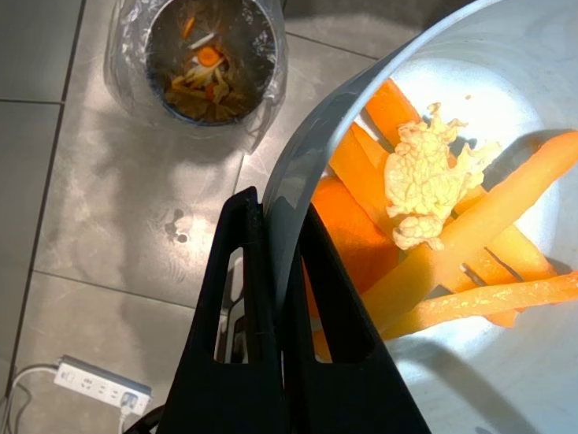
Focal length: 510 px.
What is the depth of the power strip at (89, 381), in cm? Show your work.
Actual size ≈ 20.8 cm
Endpoints: (58, 369), (147, 404)
Apparent size = √((147 − 58)² + (404 − 369)²) = 96 px
Distance from the camera = focal length × actual size / apparent size = 510 × 20.8 / 96 = 110.5 cm
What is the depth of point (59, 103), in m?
0.895
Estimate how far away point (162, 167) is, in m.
1.031
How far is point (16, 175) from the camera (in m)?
0.764
